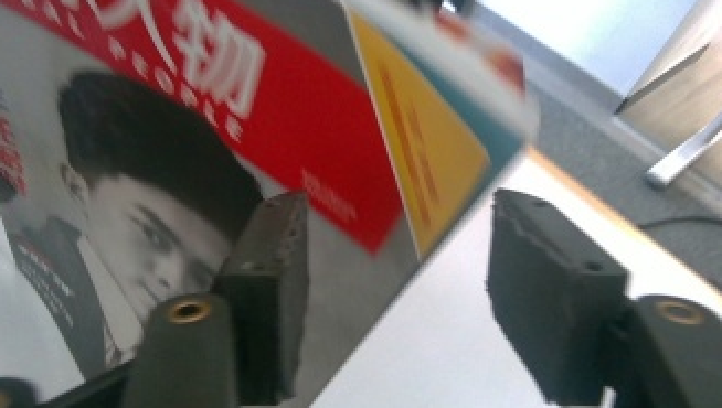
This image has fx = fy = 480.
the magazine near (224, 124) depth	14.3 centimetres
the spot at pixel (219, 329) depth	6.3 centimetres
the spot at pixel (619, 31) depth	159.4 centimetres
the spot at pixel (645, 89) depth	175.7 centimetres
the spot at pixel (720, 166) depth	165.7 centimetres
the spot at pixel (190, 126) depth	15.1 centimetres
